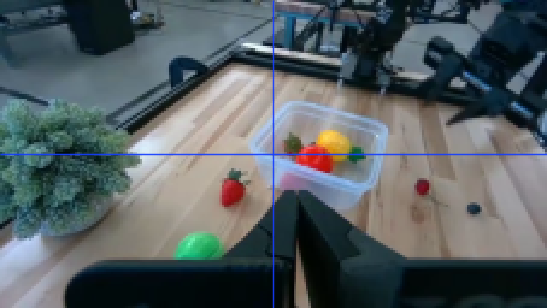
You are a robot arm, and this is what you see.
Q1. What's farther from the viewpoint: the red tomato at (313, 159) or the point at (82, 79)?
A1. point at (82, 79)

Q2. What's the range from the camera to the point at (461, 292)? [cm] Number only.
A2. 4

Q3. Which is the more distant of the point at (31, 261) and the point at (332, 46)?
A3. point at (332, 46)

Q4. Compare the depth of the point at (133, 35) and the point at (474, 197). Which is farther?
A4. point at (133, 35)

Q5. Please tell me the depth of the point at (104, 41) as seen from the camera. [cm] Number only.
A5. 308

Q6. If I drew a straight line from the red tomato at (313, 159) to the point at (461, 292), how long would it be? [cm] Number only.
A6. 35

